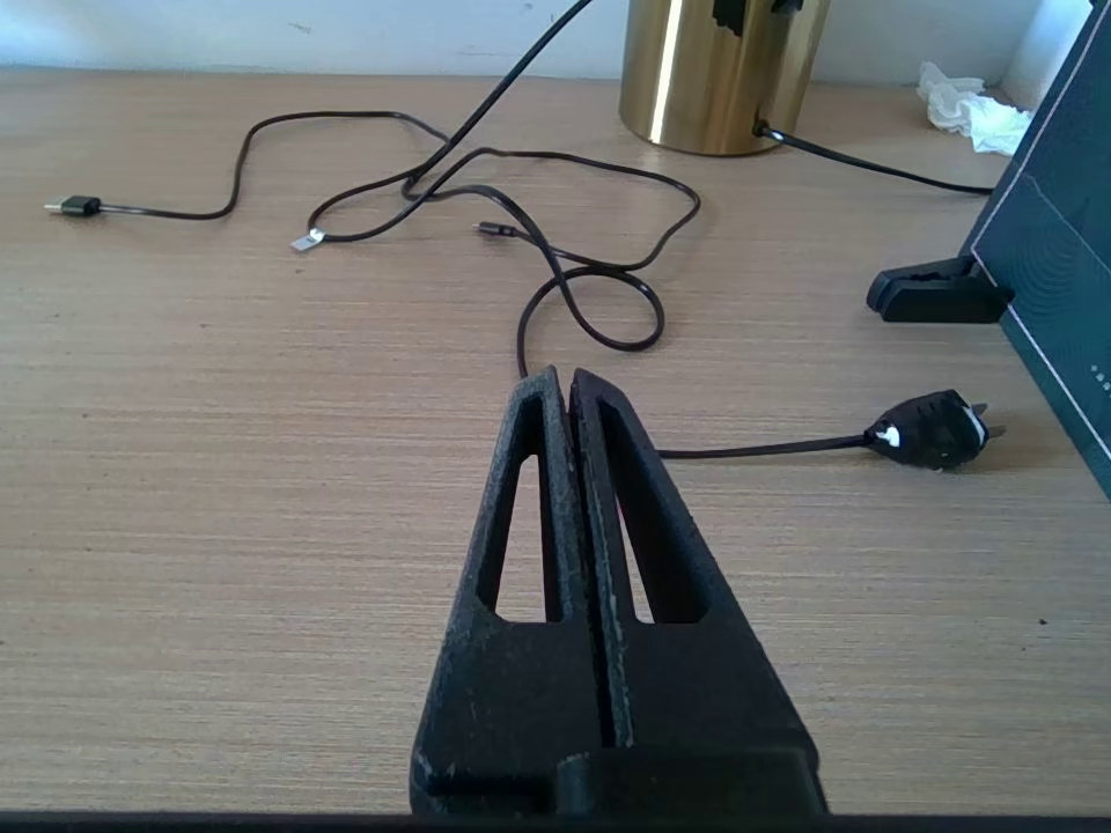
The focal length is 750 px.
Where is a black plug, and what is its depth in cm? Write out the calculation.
Position in the image: (929, 435)
Edges: (877, 452), (980, 417)
Span in pixels = sqrt((980 - 877)^2 + (452 - 417)^2) = 109 px
Actual span ≈ 4.4 cm
Depth = focal length * actual span / span in pixels = 750 * 4.4 / 109 = 30.3 cm
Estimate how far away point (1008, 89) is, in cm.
55.0
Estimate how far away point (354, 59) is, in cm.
56.4
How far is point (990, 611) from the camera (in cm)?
27.2
